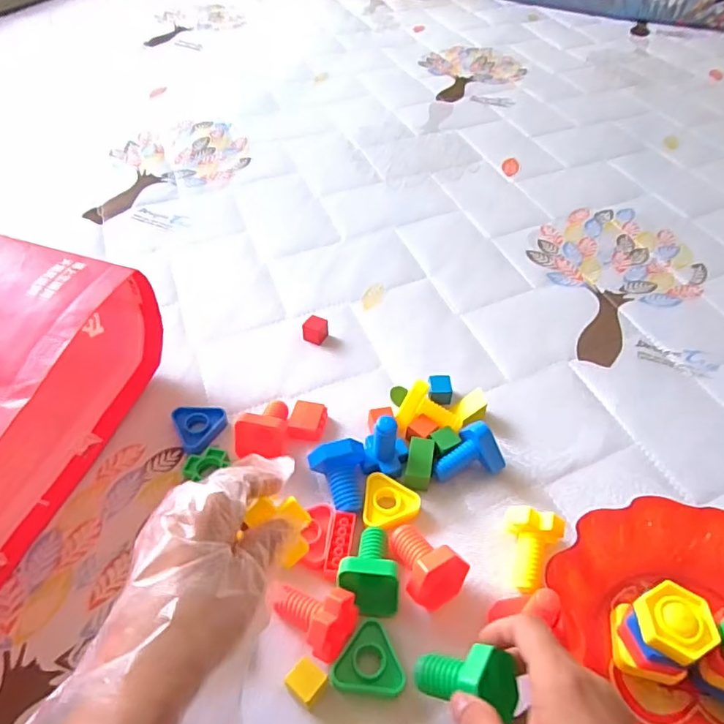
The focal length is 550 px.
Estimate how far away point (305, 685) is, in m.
0.343
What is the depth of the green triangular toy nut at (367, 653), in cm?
36.9
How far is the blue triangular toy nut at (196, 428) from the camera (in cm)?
49.2
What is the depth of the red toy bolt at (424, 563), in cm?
40.2
